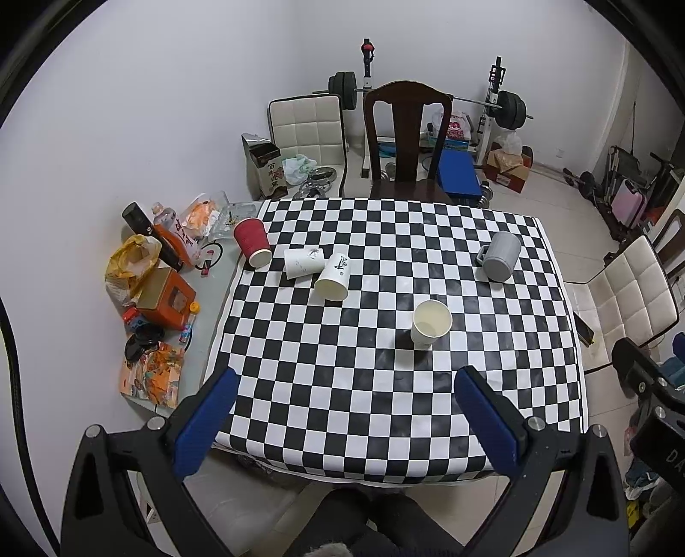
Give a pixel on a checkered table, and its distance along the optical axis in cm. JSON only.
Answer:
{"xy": [343, 407], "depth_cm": 48.1}

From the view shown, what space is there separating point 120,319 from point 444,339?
846mm

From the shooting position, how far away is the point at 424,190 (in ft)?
4.316

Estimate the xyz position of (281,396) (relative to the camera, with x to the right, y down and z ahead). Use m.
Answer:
(-0.128, 0.220, 0.500)

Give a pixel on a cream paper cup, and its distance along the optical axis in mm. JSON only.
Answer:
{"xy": [430, 329], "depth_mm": 479}

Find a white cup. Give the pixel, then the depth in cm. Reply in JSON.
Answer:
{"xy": [301, 262], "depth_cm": 60.2}

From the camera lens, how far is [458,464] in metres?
0.395

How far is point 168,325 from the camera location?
0.563 meters

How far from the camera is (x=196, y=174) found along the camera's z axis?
786 mm

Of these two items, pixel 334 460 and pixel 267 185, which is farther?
pixel 267 185

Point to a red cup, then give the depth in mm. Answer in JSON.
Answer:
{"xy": [252, 242], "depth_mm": 644}

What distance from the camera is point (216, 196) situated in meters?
0.795

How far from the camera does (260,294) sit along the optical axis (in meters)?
0.636

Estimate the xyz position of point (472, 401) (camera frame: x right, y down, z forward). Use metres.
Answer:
(0.053, 0.046, 0.091)

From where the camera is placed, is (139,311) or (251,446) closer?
(251,446)

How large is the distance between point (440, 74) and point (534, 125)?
3.540 feet

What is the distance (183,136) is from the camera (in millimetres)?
655

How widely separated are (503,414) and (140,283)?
0.757 meters

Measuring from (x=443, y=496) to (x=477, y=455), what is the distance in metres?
0.754

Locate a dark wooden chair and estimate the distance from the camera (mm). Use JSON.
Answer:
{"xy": [407, 142], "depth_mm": 1159}

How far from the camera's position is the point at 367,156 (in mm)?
2145

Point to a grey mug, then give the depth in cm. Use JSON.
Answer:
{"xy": [500, 256], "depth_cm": 54.3}

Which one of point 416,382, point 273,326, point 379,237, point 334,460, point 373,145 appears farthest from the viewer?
point 373,145
